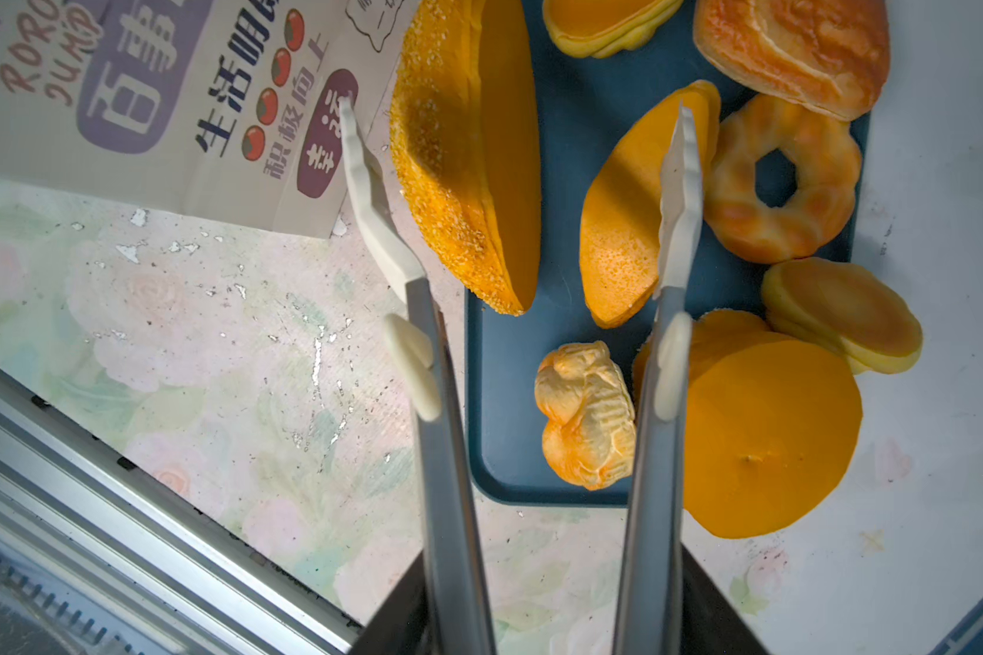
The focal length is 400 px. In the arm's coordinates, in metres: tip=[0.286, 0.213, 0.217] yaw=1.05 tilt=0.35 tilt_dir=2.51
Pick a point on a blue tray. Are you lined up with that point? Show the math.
Blue tray: at (593, 96)
Going straight down, the gripper lands at: (532, 398)
Gap right in the picture ≈ 0.043 m
Gap up in the picture ≈ 0.179 m
Picture right, in the arm's axes = (cos(yaw), sin(yaw)) = (cos(1.05), sin(1.05)) = (0.498, 0.867)
Picture up, in the arm's axes = (-sin(yaw), cos(yaw)) = (-0.867, 0.498)
Move = gap right × picture right + gap up × picture up = 0.043 × (0.498, 0.867) + 0.179 × (-0.867, 0.498) = (-0.134, 0.126) m
Target = tip + move = (0.286, 0.213) + (-0.134, 0.126) = (0.152, 0.339) m
Distance to move = √((-0.134)² + 0.126²) = 0.184 m
Lined up (within 0.02 m)? 0.184 ≥ 0.02, so no
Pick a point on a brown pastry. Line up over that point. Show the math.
Brown pastry: at (789, 25)
Going straight down, the gripper lands at: (532, 398)
Gap right in the picture ≈ 0.140 m
Gap up in the picture ≈ 0.191 m
Picture right, in the arm's axes = (cos(yaw), sin(yaw)) = (cos(1.05), sin(1.05)) = (0.498, 0.867)
Picture up, in the arm's axes = (-sin(yaw), cos(yaw)) = (-0.867, 0.498)
Move = gap right × picture right + gap up × picture up = 0.140 × (0.498, 0.867) + 0.191 × (-0.867, 0.498) = (-0.096, 0.216) m
Target = tip + move = (0.286, 0.213) + (-0.096, 0.216) = (0.190, 0.429) m
Distance to move = √((-0.096)² + 0.216²) = 0.236 m
Already lined up (within 0.02 m)? 0.236 ≥ 0.02, so no
